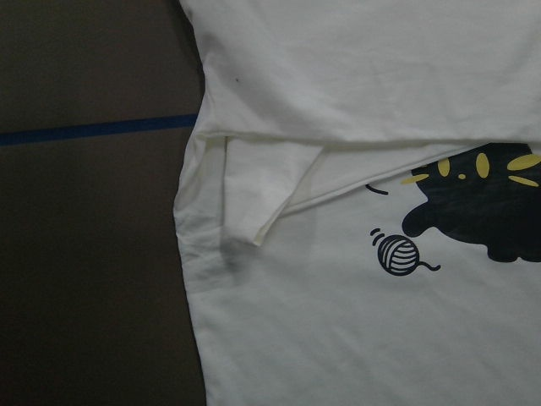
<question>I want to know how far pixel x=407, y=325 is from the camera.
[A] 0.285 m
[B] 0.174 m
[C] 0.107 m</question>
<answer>A</answer>
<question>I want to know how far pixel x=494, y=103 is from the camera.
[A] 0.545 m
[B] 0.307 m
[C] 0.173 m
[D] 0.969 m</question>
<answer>B</answer>
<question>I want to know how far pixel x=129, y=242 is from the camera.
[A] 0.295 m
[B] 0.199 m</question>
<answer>A</answer>
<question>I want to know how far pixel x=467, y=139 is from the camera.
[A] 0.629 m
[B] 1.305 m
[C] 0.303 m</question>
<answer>C</answer>
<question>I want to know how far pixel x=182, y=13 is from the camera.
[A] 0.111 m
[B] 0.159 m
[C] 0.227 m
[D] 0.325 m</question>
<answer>D</answer>
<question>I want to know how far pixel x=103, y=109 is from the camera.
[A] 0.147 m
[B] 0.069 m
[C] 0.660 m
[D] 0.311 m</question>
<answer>D</answer>
